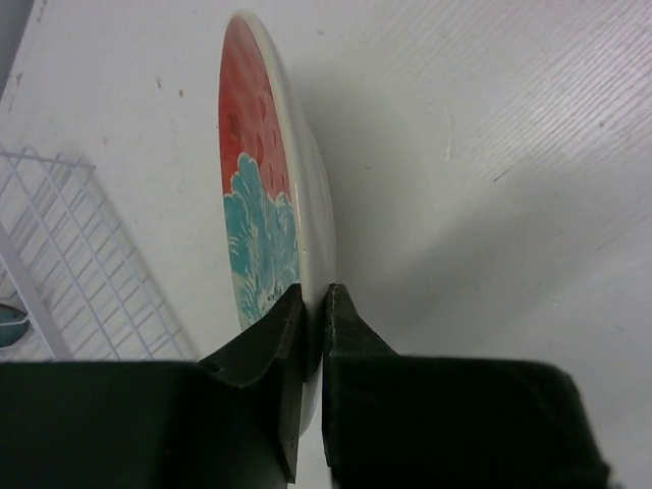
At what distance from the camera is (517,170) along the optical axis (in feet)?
0.71

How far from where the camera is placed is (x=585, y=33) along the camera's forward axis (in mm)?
192

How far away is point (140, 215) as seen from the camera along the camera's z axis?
36.7 centimetres

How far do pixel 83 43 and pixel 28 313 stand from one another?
12.41 inches

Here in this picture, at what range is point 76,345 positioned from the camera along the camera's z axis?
45.7cm

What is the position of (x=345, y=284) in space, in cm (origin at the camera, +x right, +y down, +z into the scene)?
(1.2, 2.4, 27.8)

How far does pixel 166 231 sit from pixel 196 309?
7.4 cm

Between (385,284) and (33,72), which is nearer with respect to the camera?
(385,284)

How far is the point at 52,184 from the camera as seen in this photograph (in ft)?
1.38

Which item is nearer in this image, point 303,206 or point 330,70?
point 303,206

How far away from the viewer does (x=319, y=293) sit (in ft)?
0.42

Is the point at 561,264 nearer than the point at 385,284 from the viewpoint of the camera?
Yes

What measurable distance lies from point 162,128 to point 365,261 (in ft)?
0.69

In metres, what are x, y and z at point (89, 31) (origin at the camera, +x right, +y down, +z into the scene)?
(-0.218, -0.199, 0.358)

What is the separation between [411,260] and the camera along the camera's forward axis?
253mm

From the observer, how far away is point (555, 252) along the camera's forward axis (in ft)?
0.70
